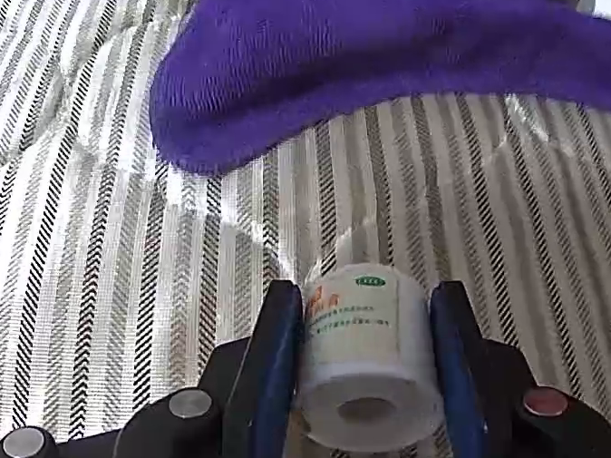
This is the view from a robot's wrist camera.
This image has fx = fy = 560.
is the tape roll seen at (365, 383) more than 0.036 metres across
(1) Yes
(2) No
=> (2)
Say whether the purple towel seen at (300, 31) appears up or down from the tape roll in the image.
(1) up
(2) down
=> (1)
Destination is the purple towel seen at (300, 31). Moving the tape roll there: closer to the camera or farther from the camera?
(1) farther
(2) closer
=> (1)
